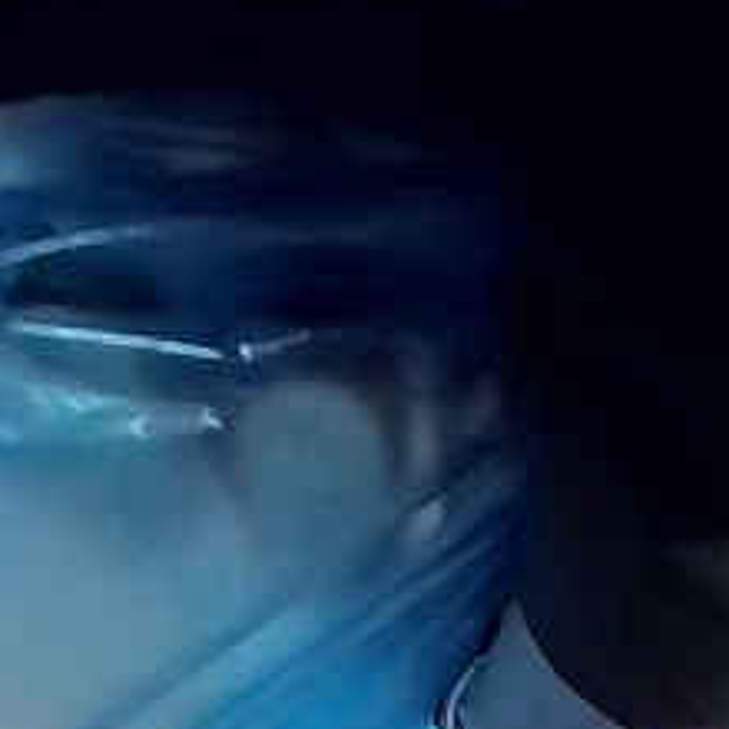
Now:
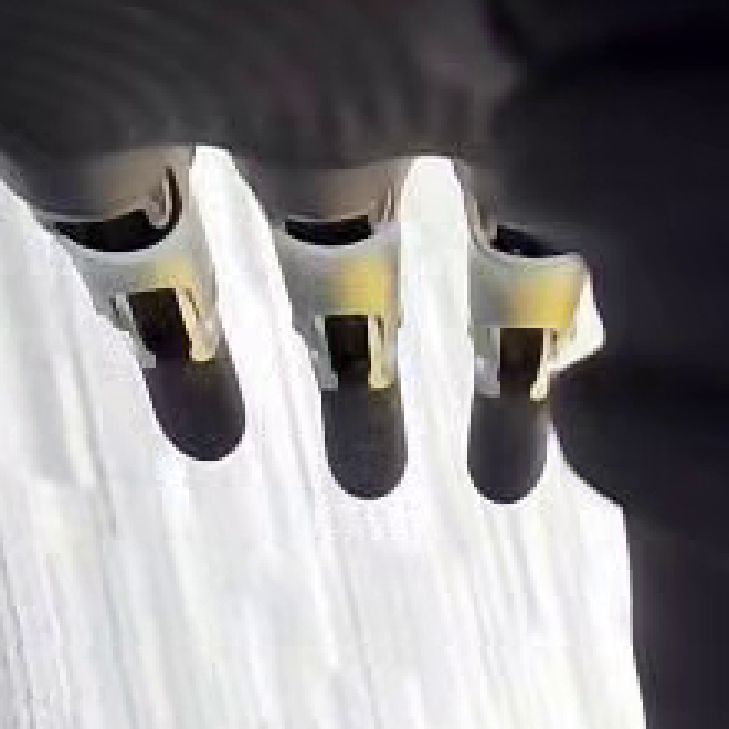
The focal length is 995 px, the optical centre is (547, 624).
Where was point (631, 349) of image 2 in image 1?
on the gripper
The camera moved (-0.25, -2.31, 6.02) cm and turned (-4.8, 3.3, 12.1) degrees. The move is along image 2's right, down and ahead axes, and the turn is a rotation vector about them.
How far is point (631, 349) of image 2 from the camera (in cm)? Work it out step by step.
Match in image 1: it moves with the camera, so can't triangulate
Depth by eye ≈ 6.1 cm
